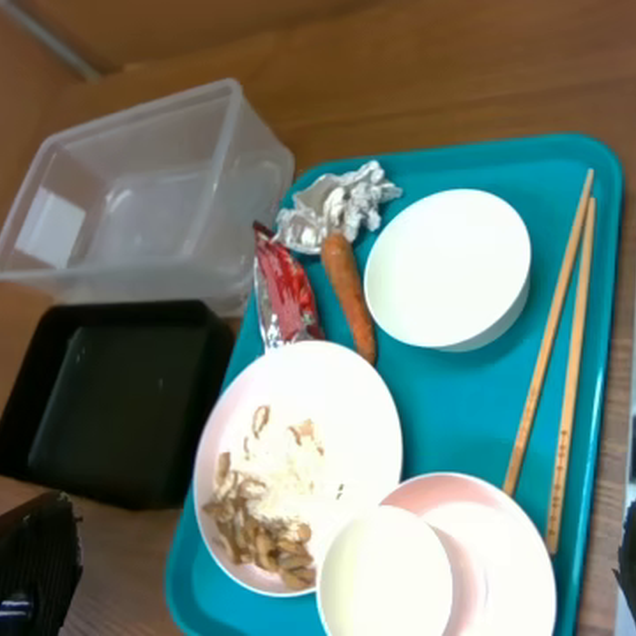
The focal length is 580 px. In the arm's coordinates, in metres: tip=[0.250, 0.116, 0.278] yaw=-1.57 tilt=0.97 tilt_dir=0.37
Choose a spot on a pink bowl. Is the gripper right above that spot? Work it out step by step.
Pink bowl: at (504, 598)
Where the gripper would land: (582, 573)
Offset right in the image: about -0.037 m
Offset up in the image: about -0.012 m
Image right, in the arm's axes = (cos(yaw), sin(yaw)) = (cos(-1.57), sin(-1.57)) = (0.001, -1.000)
Image up, in the arm's axes = (-sin(yaw), cos(yaw)) = (1.000, 0.001)
Move = offset right * image right + offset up * image up = -0.037 * (0.001, -1.000) + (-0.012) * (1.000, 0.001) = (-0.012, 0.037) m
New position = tip + move = (0.250, 0.116) + (-0.012, 0.037) = (0.238, 0.153) m
Distance to move = sqrt((-0.012)^2 + 0.037^2) = 0.039 m
Lined up (within 0.02 m)? 0.039 >= 0.02, so no
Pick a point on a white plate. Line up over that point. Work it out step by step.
White plate: at (311, 378)
Where the gripper would land: (582, 573)
Offset right in the image: about -0.183 m
Offset up in the image: about 0.144 m
Image right, in the arm's axes = (cos(yaw), sin(yaw)) = (cos(-1.57), sin(-1.57)) = (0.001, -1.000)
Image up, in the arm's axes = (-sin(yaw), cos(yaw)) = (1.000, 0.001)
Move = offset right * image right + offset up * image up = -0.183 * (0.001, -1.000) + 0.144 * (1.000, 0.001) = (0.144, 0.183) m
New position = tip + move = (0.250, 0.116) + (0.144, 0.183) = (0.394, 0.299) m
Distance to move = sqrt(0.144^2 + 0.183^2) = 0.233 m
Already lined up (within 0.02 m)? 0.233 >= 0.02, so no
